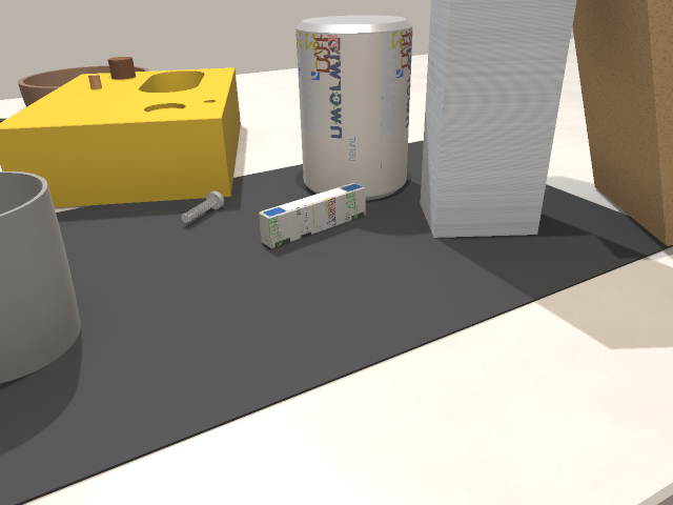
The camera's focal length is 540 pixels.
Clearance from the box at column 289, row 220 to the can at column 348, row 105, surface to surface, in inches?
0.5 in
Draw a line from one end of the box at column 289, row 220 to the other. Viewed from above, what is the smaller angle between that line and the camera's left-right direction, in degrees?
38°
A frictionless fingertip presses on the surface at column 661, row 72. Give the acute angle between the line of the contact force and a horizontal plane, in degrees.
0°
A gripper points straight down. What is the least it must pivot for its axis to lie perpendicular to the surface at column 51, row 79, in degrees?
89°
